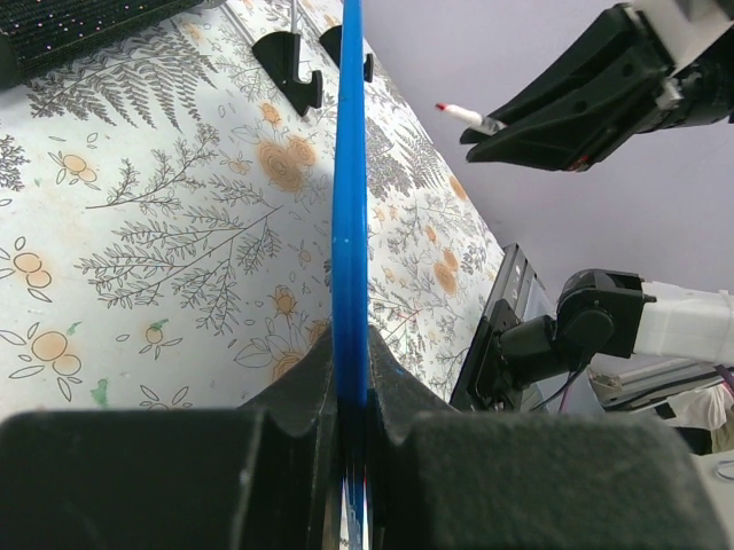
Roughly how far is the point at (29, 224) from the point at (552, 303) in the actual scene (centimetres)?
Best guess: 72.8 cm.
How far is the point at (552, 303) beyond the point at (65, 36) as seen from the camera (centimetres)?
It's 53.6 cm farther away.
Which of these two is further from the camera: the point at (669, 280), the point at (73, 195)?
Looks like the point at (669, 280).
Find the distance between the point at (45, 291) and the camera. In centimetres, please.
Around 18.2 cm.
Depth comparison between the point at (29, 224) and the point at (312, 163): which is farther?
I think the point at (312, 163).
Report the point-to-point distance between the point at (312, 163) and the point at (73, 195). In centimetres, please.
Approximately 20.5 cm.
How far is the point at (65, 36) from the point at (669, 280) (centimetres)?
It's about 76.3 cm.
